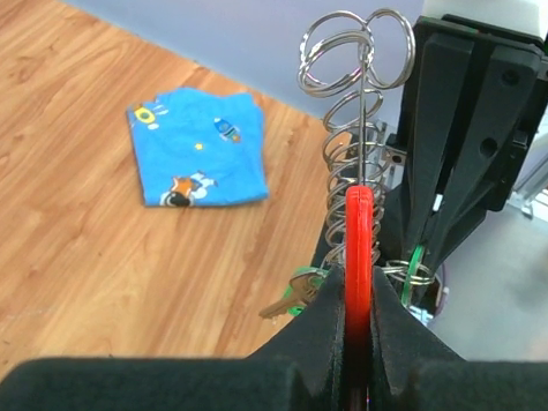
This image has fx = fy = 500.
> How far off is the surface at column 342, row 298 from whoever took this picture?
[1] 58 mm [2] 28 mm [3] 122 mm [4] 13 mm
[3] 122 mm
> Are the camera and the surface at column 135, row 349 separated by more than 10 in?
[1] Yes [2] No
[1] Yes
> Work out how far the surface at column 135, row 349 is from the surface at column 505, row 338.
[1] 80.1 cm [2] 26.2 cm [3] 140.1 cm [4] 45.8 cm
[4] 45.8 cm
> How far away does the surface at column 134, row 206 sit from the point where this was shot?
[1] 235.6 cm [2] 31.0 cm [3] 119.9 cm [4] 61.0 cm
[4] 61.0 cm
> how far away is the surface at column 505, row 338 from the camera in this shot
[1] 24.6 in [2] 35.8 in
[1] 24.6 in
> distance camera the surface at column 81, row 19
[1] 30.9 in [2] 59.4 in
[1] 30.9 in
